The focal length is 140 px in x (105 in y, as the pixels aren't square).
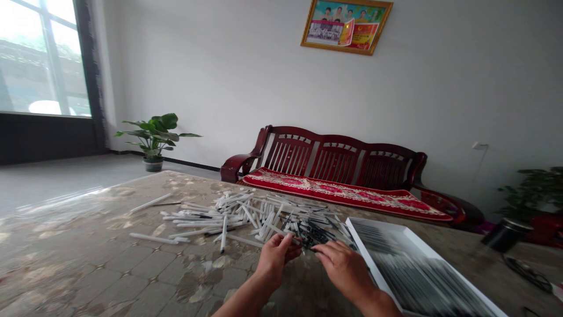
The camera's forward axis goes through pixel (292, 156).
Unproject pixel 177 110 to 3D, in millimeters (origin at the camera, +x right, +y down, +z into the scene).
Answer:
(-1325, -704, 1603)

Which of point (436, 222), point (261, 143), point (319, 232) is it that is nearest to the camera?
point (319, 232)

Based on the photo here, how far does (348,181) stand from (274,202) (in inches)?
43.84

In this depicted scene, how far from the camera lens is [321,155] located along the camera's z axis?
4.897ft

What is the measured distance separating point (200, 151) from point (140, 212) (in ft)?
4.759

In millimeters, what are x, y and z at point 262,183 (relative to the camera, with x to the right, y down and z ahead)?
(-224, 266, 1033)

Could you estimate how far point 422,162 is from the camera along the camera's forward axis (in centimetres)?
145.1

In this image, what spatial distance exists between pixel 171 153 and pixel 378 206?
214.4 centimetres

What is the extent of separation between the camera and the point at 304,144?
148.0 cm

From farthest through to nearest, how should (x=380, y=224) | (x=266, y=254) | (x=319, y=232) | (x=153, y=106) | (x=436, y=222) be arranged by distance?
(x=153, y=106) > (x=436, y=222) > (x=380, y=224) > (x=319, y=232) > (x=266, y=254)

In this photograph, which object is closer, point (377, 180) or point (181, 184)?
point (181, 184)

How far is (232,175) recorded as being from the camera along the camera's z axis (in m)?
0.983

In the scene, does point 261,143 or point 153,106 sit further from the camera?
point 153,106

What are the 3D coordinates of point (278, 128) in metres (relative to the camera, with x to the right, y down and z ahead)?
(-0.149, -0.402, 1.499)

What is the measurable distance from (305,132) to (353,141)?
55.1 centimetres

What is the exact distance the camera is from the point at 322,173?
1.493 m

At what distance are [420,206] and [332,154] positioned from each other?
94.0 centimetres

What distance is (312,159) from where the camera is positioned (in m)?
1.481

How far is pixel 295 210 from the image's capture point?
566 mm

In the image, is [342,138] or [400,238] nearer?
[400,238]

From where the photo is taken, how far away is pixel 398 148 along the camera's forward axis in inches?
58.55

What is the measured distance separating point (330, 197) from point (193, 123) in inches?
70.07

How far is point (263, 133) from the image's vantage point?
4.798 feet
